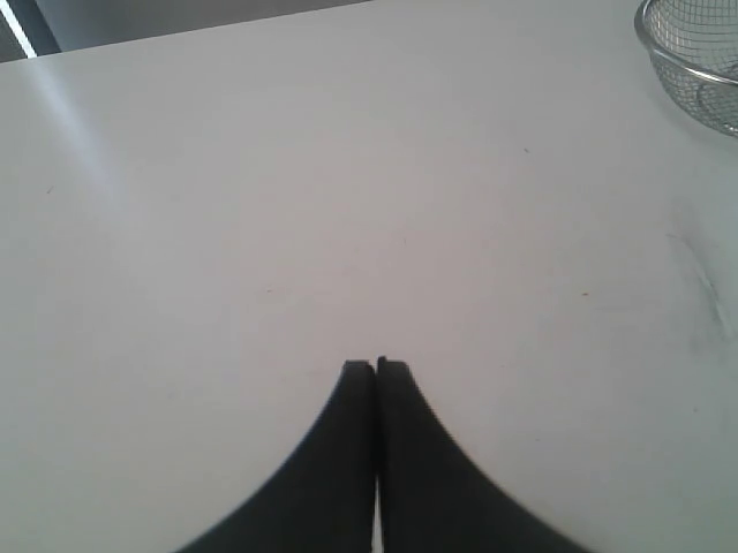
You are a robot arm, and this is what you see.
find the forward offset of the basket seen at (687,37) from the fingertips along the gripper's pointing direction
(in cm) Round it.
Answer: Close to 35 centimetres.
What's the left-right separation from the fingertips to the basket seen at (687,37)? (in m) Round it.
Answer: Approximately 0.23 metres right.
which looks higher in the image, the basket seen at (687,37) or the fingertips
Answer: The basket seen at (687,37) is higher in the image.
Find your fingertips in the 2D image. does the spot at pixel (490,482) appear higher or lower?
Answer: In the 2D image, the spot at pixel (490,482) appears lower than the fingertips.
